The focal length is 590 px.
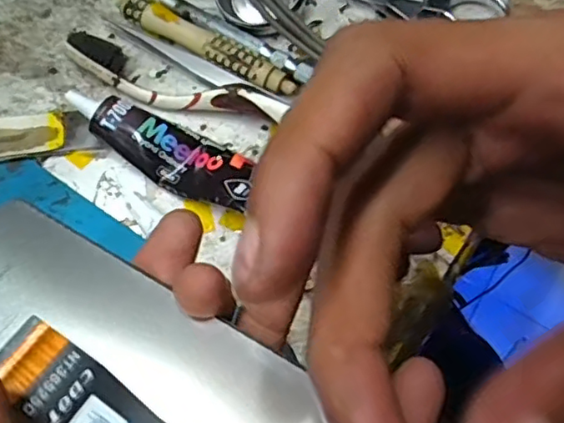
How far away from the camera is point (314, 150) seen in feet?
0.282

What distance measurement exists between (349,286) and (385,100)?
0.106 ft

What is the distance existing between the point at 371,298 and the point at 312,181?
0.028m

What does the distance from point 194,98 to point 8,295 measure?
120 millimetres

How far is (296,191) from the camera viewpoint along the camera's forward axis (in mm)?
85

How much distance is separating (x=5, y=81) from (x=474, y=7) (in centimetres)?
21.9

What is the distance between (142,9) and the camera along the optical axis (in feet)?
0.849

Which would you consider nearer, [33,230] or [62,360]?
[62,360]

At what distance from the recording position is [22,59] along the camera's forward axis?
263 mm

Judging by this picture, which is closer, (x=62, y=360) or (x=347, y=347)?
(x=347, y=347)

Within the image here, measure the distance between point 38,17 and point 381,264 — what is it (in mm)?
237

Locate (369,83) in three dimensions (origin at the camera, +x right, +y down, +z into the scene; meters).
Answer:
(0.013, -0.020, 0.089)

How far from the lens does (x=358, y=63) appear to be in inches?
3.54

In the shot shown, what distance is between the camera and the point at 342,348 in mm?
99

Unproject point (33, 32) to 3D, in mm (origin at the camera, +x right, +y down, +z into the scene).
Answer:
(-115, -83, 269)

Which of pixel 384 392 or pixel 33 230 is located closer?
pixel 384 392

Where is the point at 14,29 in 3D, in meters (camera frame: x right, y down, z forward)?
(-0.125, -0.085, 0.269)

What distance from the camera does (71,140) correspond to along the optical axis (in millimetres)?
244

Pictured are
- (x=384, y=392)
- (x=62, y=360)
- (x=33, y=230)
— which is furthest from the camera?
(x=33, y=230)

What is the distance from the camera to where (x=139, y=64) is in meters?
0.262

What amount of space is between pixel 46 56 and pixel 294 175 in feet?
0.717

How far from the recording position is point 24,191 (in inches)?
9.35

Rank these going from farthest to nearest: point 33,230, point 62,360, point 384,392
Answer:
point 33,230, point 62,360, point 384,392
